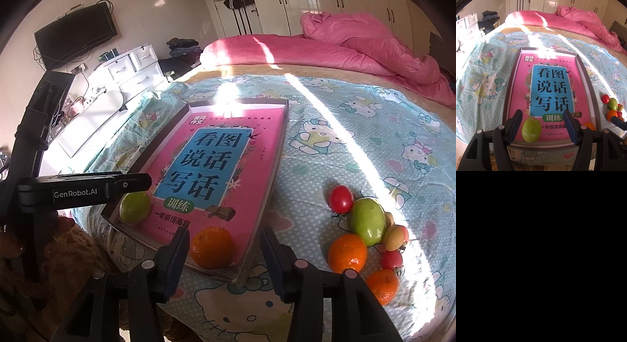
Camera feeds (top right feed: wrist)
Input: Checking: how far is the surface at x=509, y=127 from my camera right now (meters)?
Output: I'd say 0.069 m.
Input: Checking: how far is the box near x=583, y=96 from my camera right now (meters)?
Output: I'd say 0.213 m.
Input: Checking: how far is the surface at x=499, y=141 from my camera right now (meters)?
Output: I'd say 0.050 m.
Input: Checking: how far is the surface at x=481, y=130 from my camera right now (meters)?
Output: I'd say 0.060 m.
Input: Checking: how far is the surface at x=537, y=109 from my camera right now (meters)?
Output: I'd say 0.183 m.
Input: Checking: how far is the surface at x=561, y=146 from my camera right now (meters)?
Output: I'd say 0.129 m.
